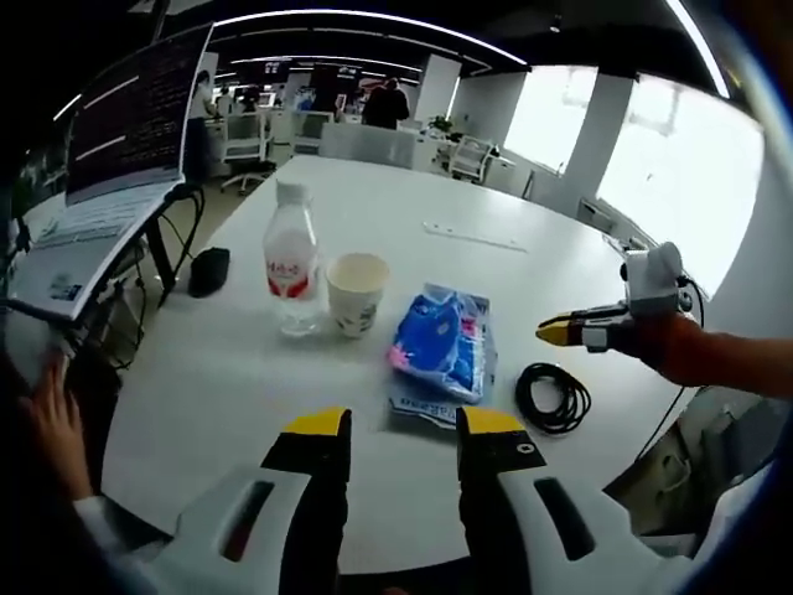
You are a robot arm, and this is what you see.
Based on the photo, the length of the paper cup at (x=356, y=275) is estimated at 3.6 inches.
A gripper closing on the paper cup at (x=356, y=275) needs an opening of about 2.1 inches.
